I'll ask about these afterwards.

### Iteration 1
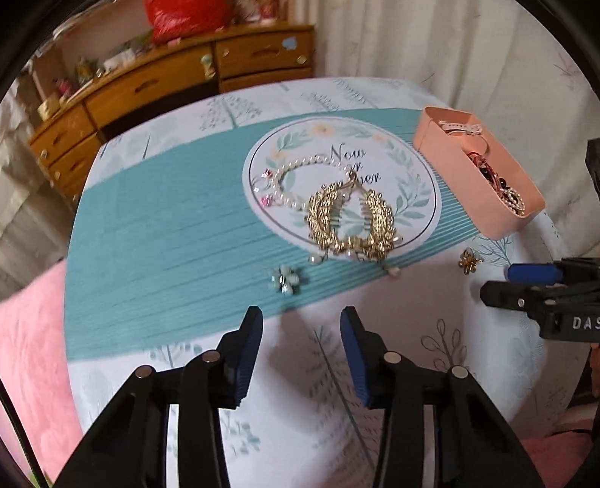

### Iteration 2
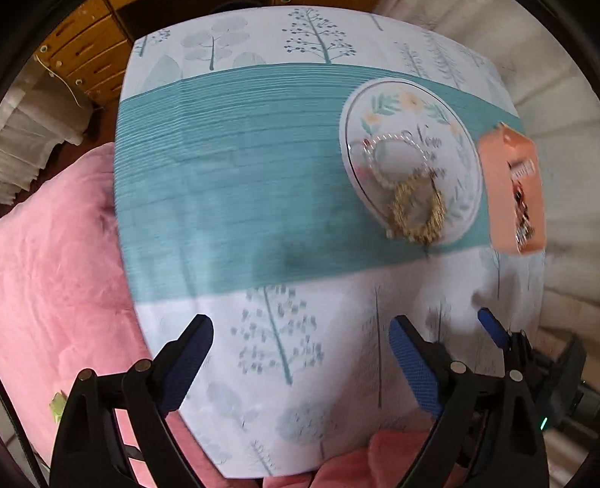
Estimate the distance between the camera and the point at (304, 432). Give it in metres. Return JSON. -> {"answer_m": 0.215}
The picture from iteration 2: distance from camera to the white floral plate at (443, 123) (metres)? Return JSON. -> {"answer_m": 0.225}
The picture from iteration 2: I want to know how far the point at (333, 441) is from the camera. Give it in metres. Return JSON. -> {"answer_m": 0.221}
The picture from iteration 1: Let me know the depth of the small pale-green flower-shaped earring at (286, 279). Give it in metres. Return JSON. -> {"answer_m": 0.163}
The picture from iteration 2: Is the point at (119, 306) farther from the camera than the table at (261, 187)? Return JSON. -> {"answer": true}
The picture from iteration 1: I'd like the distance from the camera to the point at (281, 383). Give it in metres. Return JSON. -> {"answer_m": 0.128}
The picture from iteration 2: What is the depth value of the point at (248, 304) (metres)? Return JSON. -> {"answer_m": 0.202}
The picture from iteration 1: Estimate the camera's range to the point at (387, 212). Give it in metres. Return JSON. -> {"answer_m": 0.191}
